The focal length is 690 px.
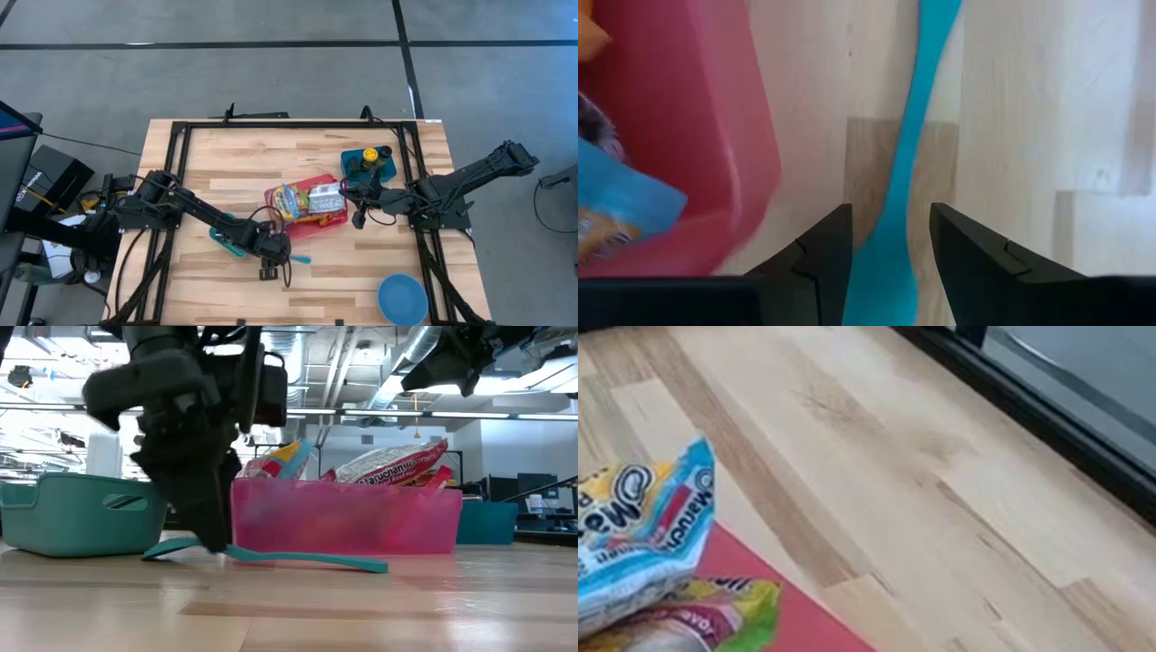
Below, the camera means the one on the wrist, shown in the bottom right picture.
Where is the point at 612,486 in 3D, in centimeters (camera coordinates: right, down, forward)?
(-11.2, -0.2, 29.5)

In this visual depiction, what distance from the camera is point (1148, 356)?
2591mm

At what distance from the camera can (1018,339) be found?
260.4 centimetres

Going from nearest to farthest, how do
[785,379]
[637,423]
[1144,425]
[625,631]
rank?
[625,631] < [637,423] < [785,379] < [1144,425]

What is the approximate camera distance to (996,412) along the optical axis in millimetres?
591

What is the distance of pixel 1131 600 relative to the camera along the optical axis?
0.44m

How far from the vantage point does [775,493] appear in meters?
0.48

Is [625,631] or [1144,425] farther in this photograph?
[1144,425]

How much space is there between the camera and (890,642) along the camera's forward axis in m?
0.39

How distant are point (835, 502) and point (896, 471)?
57mm

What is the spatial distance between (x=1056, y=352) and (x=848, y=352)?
203.8 centimetres

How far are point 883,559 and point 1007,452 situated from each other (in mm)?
155

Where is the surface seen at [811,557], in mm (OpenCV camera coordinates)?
(-35, 42, 433)

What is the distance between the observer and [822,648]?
0.979 feet

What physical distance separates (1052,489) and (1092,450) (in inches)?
1.56

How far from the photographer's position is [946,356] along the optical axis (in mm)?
637

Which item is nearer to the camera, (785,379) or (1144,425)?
(785,379)

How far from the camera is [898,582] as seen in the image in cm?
42.6

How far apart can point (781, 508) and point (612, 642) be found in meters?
0.21

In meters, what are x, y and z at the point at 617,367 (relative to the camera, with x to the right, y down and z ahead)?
(-0.214, -0.106, 0.584)

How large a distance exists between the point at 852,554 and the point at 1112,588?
154 millimetres

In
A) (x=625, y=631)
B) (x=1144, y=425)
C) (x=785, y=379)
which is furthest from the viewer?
(x=1144, y=425)

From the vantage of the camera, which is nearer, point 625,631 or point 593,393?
point 625,631
